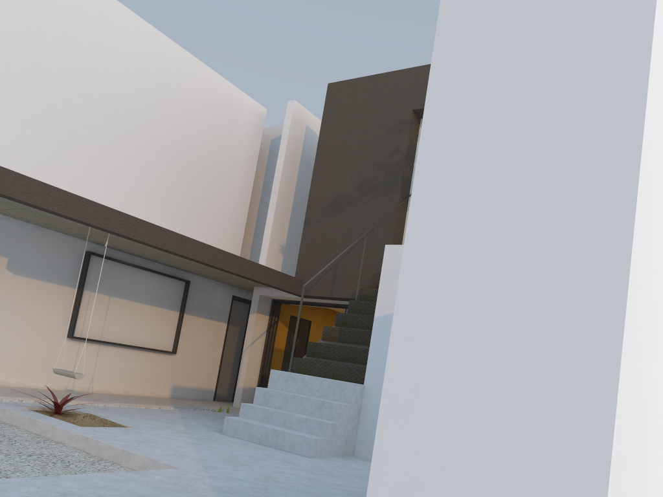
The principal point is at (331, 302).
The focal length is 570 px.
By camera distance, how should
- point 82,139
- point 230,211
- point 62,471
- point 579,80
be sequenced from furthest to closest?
point 230,211
point 82,139
point 62,471
point 579,80

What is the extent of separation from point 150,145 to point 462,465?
357 inches

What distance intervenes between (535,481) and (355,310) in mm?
6508

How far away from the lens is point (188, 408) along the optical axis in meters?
8.75

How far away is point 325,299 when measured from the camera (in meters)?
9.51

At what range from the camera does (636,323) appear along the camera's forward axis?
121cm

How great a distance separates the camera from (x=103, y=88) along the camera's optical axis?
843 centimetres

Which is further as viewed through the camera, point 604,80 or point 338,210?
point 338,210

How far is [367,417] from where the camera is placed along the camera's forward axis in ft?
19.3

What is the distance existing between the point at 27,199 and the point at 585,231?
5.85 metres

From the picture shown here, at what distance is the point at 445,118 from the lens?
136 cm

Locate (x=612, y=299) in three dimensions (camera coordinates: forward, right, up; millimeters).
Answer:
(1085, 533, 6)

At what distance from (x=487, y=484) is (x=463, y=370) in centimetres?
23

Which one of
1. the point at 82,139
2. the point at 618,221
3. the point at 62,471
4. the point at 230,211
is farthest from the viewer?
the point at 230,211

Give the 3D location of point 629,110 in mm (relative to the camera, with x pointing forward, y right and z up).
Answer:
(1134, 592, 382)

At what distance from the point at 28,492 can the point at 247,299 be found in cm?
860

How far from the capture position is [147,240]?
22.7 ft

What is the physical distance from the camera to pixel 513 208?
4.03 ft

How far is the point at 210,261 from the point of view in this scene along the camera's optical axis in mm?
7756

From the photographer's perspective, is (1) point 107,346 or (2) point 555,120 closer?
(2) point 555,120

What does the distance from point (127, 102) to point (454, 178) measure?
8.67m

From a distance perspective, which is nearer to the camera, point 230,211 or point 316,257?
point 316,257

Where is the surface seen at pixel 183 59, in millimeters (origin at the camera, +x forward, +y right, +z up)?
(9605, -2486, 4079)
